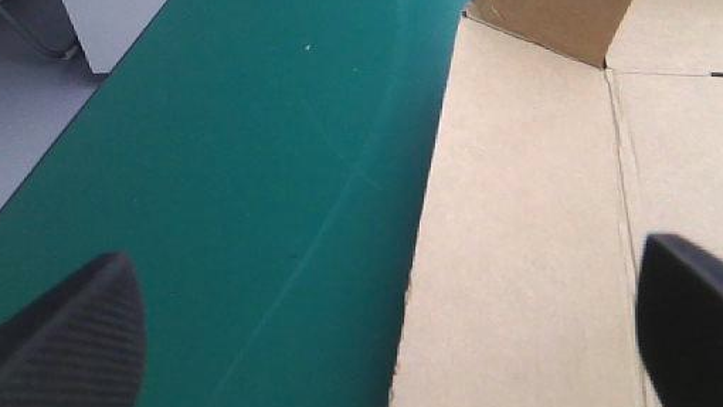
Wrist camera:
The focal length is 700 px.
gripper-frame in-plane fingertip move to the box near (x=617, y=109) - Right: 13.9 cm, down: 7.3 cm.
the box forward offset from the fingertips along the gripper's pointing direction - 28.0 cm.
